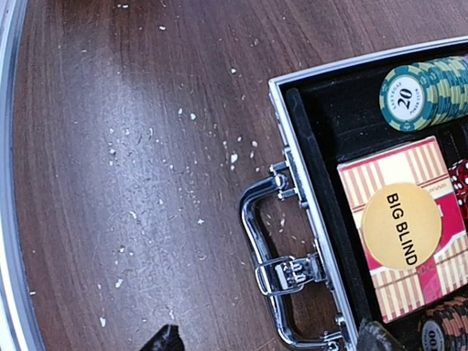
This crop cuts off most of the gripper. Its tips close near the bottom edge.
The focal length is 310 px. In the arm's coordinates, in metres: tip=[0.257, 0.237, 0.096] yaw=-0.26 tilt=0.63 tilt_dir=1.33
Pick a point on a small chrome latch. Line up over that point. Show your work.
Small chrome latch: at (283, 275)
Where the gripper would land: (273, 300)
Gap right in the image ≈ 0.005 m
Gap up in the image ≈ 0.016 m
Image right, in the arm's axes = (cos(yaw), sin(yaw)) = (cos(-0.26), sin(-0.26)) = (0.966, -0.257)
Image up, in the arm's axes = (-sin(yaw), cos(yaw)) = (0.257, 0.966)
Move = gap right × image right + gap up × image up = 0.005 × (0.966, -0.257) + 0.016 × (0.257, 0.966) = (0.009, 0.014) m
New position = tip + move = (0.257, 0.237) + (0.009, 0.014) = (0.266, 0.251) m
Length of the move = √(0.009² + 0.014²) = 0.017 m
Lined up already (within 0.02 m)? 0.017 < 0.02, so yes
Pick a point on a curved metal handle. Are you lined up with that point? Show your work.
Curved metal handle: at (326, 345)
Where the gripper would land: (273, 300)
Gap right in the image ≈ 0.028 m
Gap up in the image ≈ -0.024 m
Image right, in the arm's axes = (cos(yaw), sin(yaw)) = (cos(-0.26), sin(-0.26)) = (0.966, -0.257)
Image up, in the arm's axes = (-sin(yaw), cos(yaw)) = (0.257, 0.966)
Move = gap right × image right + gap up × image up = 0.028 × (0.966, -0.257) + (-0.024) × (0.257, 0.966) = (0.021, -0.030) m
New position = tip + move = (0.257, 0.237) + (0.021, -0.030) = (0.278, 0.207) m
Length of the move = √(0.021² + (-0.030)²) = 0.037 m
Lined up (within 0.02 m)? 0.037 ≥ 0.02, so no
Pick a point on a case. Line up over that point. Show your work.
Case: at (331, 126)
Where the gripper would land: (273, 300)
Gap right in the image ≈ 0.038 m
Gap up in the image ≈ 0.103 m
Image right, in the arm's axes = (cos(yaw), sin(yaw)) = (cos(-0.26), sin(-0.26)) = (0.966, -0.257)
Image up, in the arm's axes = (-sin(yaw), cos(yaw)) = (0.257, 0.966)
Move = gap right × image right + gap up × image up = 0.038 × (0.966, -0.257) + 0.103 × (0.257, 0.966) = (0.063, 0.090) m
New position = tip + move = (0.257, 0.237) + (0.063, 0.090) = (0.320, 0.327) m
Length of the move = √(0.063² + 0.090²) = 0.110 m
Lined up already (within 0.02 m)? 0.110 ≥ 0.02, so no
